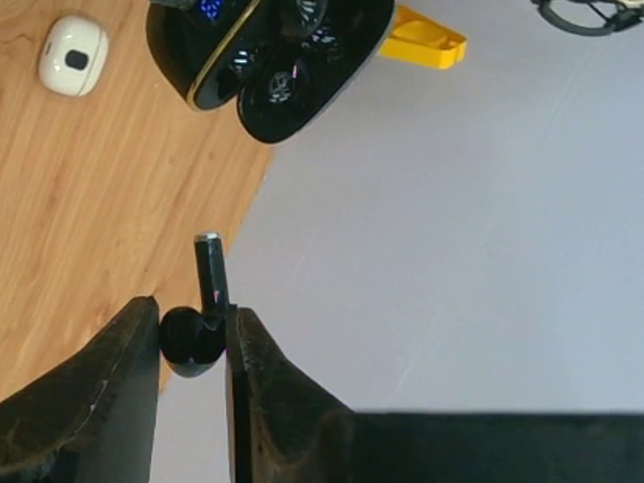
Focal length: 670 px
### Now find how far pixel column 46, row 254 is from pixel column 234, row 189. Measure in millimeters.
226 millimeters

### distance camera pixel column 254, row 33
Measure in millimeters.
158 millimeters

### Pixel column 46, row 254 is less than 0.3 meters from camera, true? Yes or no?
no

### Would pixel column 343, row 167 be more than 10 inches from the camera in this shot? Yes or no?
yes

